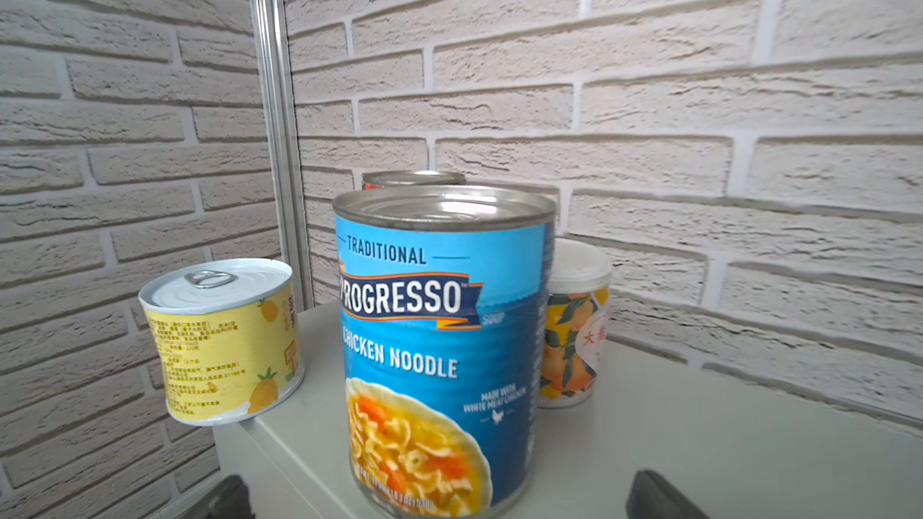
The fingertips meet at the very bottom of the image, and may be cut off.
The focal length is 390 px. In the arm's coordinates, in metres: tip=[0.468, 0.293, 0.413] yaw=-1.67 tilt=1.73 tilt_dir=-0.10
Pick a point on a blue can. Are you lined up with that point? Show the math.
Blue can: at (444, 251)
Where the gripper would land if lowered straight down: below the picture
Gap right in the picture ≈ 0.005 m
Gap up in the picture ≈ 0.039 m
Picture right, in the arm's axes = (cos(yaw), sin(yaw)) = (cos(-1.67), sin(-1.67)) = (-0.099, -0.995)
Picture up, in the arm's axes = (-sin(yaw), cos(yaw)) = (0.995, -0.099)
Move = gap right × picture right + gap up × picture up = 0.005 × (-0.099, -0.995) + 0.039 × (0.995, -0.099) = (0.038, -0.009) m
Target = tip + move = (0.468, 0.293) + (0.038, -0.009) = (0.506, 0.284) m
Distance to move = √(0.038² + (-0.009)²) = 0.039 m
Lined up (within 0.02 m)? 0.039 ≥ 0.02, so no
